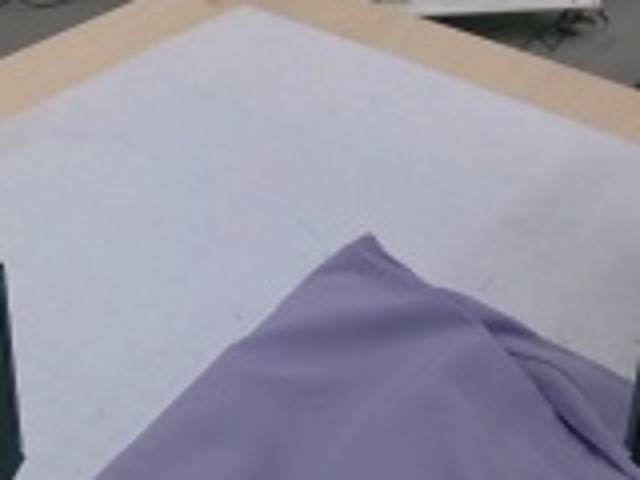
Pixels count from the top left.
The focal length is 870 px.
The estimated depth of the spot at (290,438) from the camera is 30.0 cm.
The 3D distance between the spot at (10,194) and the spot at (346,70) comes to 23.9 cm.
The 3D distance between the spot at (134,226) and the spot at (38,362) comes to 9.6 cm.
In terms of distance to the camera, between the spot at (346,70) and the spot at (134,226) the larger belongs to the spot at (346,70).
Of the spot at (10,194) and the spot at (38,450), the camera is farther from the spot at (10,194).
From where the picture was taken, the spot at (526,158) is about 50.1 cm away.
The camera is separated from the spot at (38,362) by 33.0 cm.
